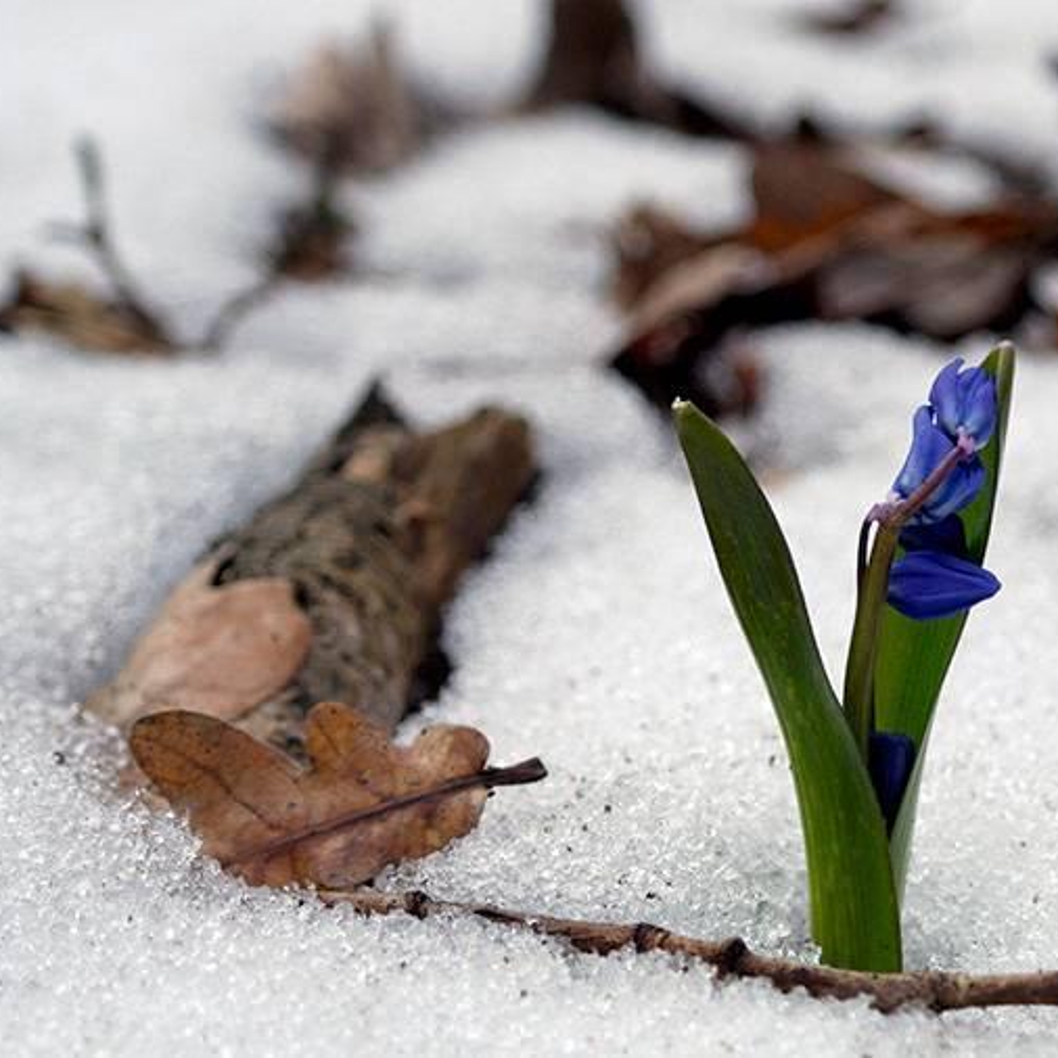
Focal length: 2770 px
Tell me how long the blue flower petal at (937,586) is, end to end. [cm]
Answer:
Physically, the blue flower petal at (937,586) is about 1.7 cm in length.
I need the width of the purple-pink stem at (879,592). [cm]
Answer:
The physical width of the purple-pink stem at (879,592) comes out to 0.3 cm.
For a two-finger grasp, how wide is the fallen leaf at (320,799) in cm?
Answer:
The real-world width of the fallen leaf at (320,799) is close to 3.1 cm.
length the green leaf at (799,707) please
[cm]
Answer:
The length of the green leaf at (799,707) is about 9.2 cm.
What's the camera's distance to the fallen leaf at (320,799) in cm?
Answer:
The photo places the fallen leaf at (320,799) at a depth of 47.9 cm.
What gripper opening do I need for the blue flower petal at (937,586) in cm?
Answer:
The width across the blue flower petal at (937,586) works out to 1.0 cm.
